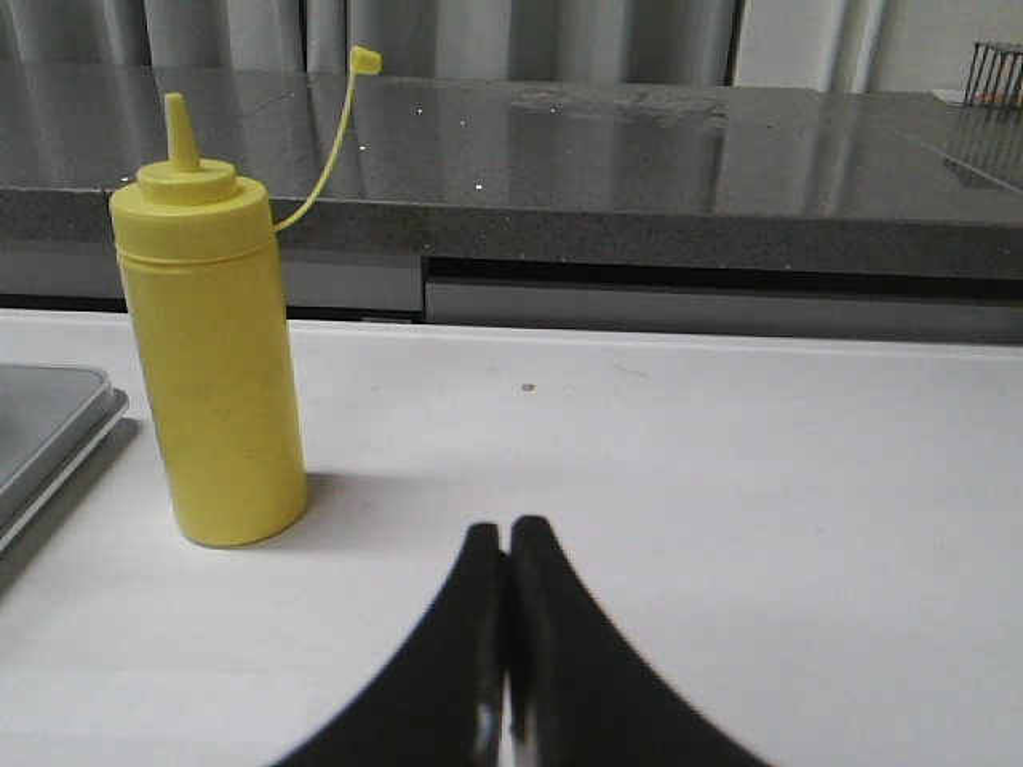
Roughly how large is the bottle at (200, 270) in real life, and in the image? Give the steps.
Real span: about 19.8 cm
Edge pixels: (166, 96), (255, 540)
Span in pixels = sqrt((255 - 166)^2 + (540 - 96)^2) = 453 px
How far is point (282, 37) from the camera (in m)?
1.08
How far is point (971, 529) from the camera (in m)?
0.40
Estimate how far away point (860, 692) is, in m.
0.31
